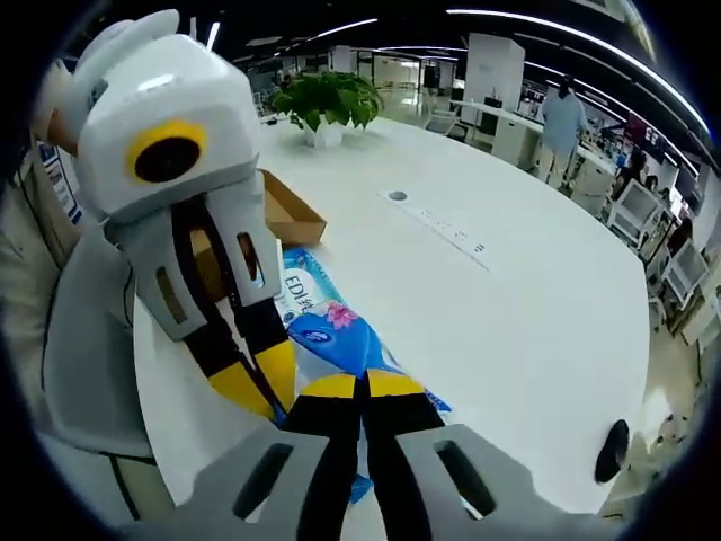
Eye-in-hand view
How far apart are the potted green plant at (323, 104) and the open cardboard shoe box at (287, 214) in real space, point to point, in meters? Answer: 0.431 meters.
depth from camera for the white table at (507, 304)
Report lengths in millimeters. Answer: 299 millimeters.
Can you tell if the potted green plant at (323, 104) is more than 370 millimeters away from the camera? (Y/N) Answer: Y.
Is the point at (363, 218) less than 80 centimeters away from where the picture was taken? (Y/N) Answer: Y.
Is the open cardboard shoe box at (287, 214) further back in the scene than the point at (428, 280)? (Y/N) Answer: Y.
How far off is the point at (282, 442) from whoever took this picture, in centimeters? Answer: 5.0 centimeters.
